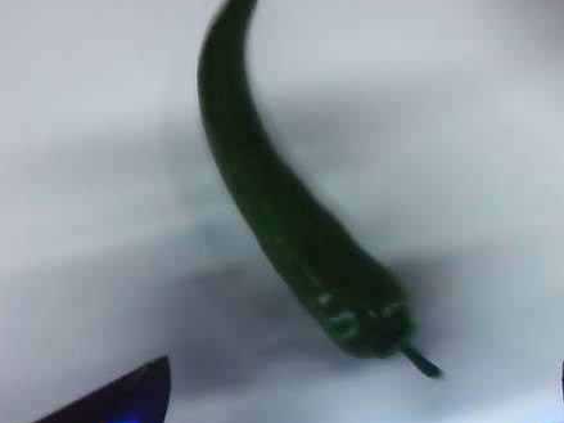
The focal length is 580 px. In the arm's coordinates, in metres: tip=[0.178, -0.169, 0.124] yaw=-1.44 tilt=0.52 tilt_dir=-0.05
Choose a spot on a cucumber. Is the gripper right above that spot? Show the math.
Cucumber: at (289, 211)
Going straight down, the gripper lands at: (347, 364)
Offset right in the image: about -0.020 m
Offset up in the image: about 0.052 m
Image right, in the arm's axes = (cos(yaw), sin(yaw)) = (cos(-1.44), sin(-1.44)) = (0.130, -0.991)
Image up, in the arm's axes = (-sin(yaw), cos(yaw)) = (0.991, 0.130)
Move = offset right * image right + offset up * image up = -0.020 * (0.130, -0.991) + 0.052 * (0.991, 0.130) = (0.049, 0.027) m
Target = tip + move = (0.178, -0.169) + (0.049, 0.027) = (0.227, -0.142) m
Length of the move = sqrt(0.049^2 + 0.027^2) = 0.056 m
Lined up (within 0.02 m)? 0.056 >= 0.02, so no
